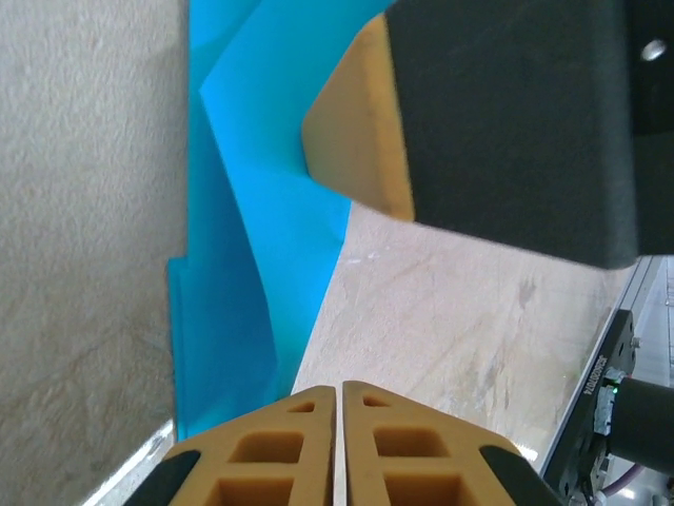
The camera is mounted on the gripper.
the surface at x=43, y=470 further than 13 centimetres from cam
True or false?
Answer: False
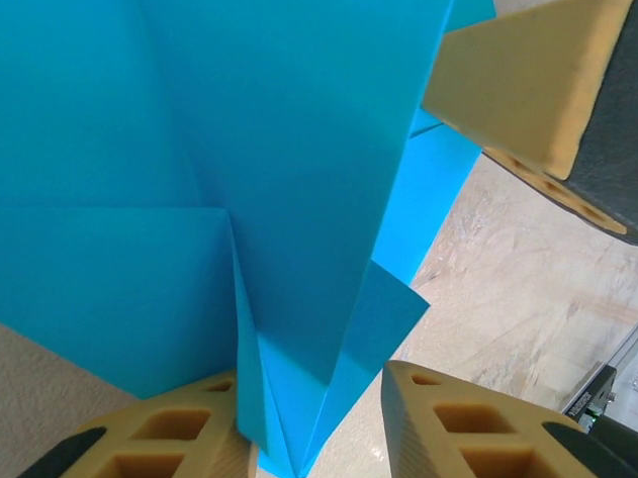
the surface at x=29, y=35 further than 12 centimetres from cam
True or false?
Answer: False
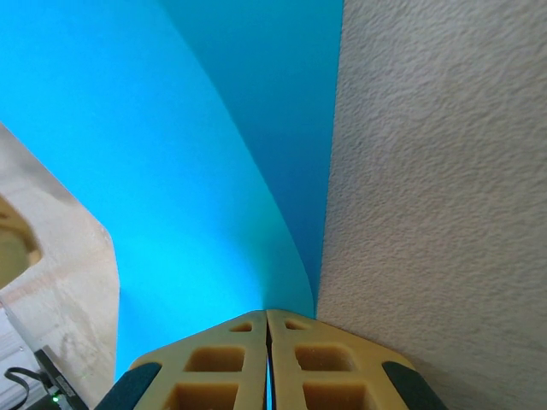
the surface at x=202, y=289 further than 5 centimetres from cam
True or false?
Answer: True
